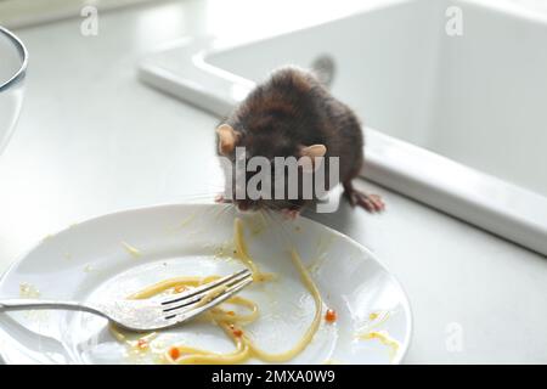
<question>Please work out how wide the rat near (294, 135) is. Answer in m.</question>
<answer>0.082 meters</answer>
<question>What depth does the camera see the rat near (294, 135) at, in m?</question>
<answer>0.732 meters</answer>
